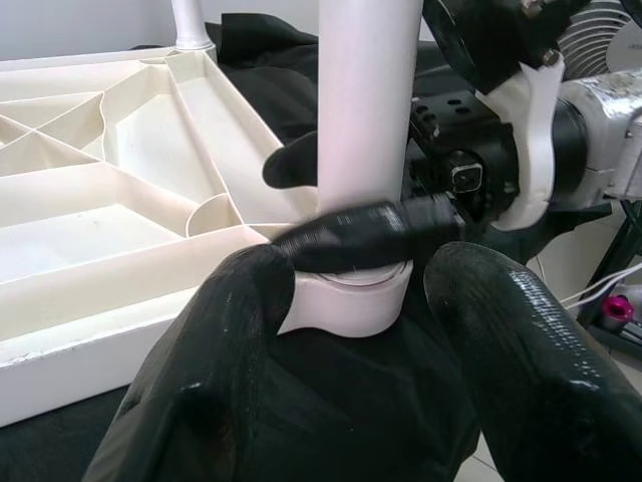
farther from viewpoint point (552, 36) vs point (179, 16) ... point (179, 16)
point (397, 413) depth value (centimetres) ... 18
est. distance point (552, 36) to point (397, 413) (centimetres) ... 15
